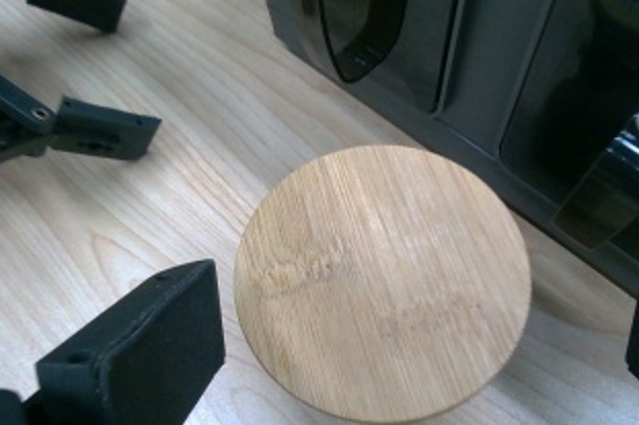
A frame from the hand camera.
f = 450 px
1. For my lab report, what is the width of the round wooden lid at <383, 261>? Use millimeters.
75 mm
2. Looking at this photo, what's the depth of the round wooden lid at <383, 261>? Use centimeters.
11.8 cm
